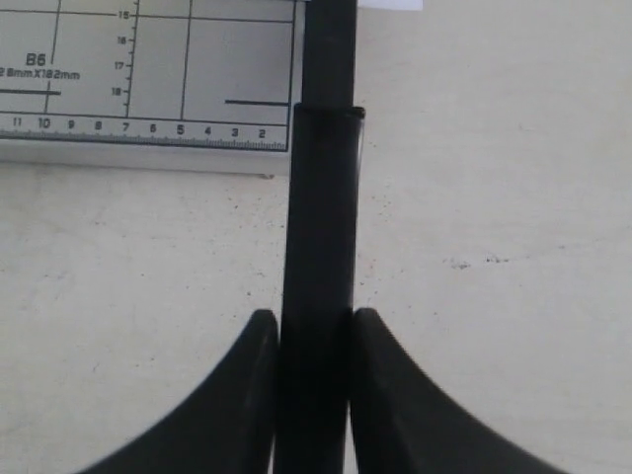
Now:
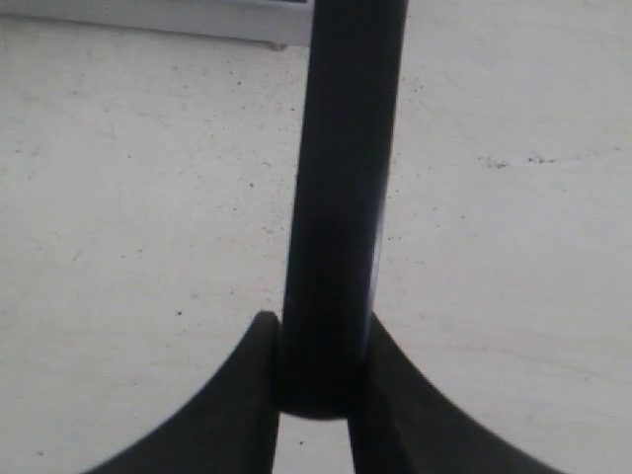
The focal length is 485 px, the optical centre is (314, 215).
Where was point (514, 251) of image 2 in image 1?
[483, 341]
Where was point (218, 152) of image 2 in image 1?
[219, 267]
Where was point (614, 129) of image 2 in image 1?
[557, 231]
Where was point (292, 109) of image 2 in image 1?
[282, 226]
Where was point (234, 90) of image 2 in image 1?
[232, 213]
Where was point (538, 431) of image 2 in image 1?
out of view
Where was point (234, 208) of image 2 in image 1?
[234, 315]
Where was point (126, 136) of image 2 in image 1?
[140, 257]
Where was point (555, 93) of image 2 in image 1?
[503, 202]
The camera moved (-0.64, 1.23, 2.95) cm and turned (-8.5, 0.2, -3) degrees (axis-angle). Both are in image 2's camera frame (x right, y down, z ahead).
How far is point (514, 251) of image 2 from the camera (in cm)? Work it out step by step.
Match in image 1: (483, 341)
Lens distortion: small
Corrected for the turn = (483, 341) rotated by (8.5, -0.2, 3) degrees = (472, 275)
Disparity in x = 472 - 514 = -42 px
Pixels from centre = 472 - 314 = 158 px
Depth = (focal length × move right - pixels from centre × move ahead) / disparity = (485 × (-0.64) - 158 × 2.95) / (-42) = (-310.4 - 466.1) / (-42) = -776.5 / (-42) = 18.5 cm
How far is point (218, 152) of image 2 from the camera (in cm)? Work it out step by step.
Match in image 1: (219, 267)
Lens distortion: small
Corrected for the turn = (219, 267) rotated by (8.5, -0.2, 3) degrees = (217, 190)
Disparity in y = 190 - 152 = 38 px
Pixels from centre = 190 - 215 = -25 px
Depth = (focal length × move down - pixels from centre × move ahead) / disparity = (485 × 1.23 - (-25) × 2.95) / 38 = (596.55 - (-73.75)) / 38 = 670.3 / 38 = 17.6 cm
